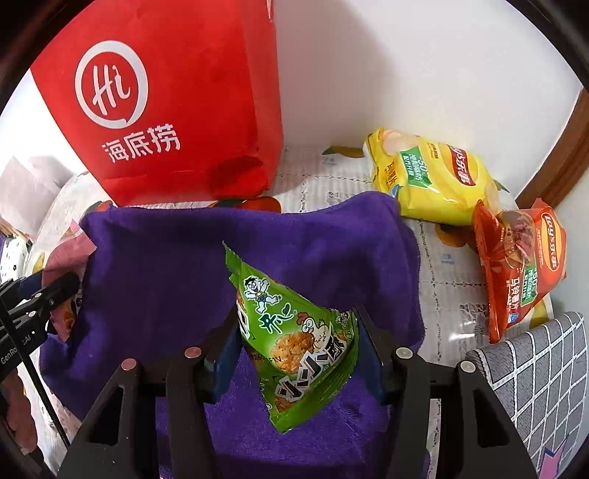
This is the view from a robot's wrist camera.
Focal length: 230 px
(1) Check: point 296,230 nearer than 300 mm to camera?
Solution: yes
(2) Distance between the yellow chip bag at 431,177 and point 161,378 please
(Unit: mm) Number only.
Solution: 237
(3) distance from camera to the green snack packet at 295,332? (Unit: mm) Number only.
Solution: 82
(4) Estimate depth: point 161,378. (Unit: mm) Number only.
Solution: 61
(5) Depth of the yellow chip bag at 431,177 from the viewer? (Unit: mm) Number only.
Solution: 177
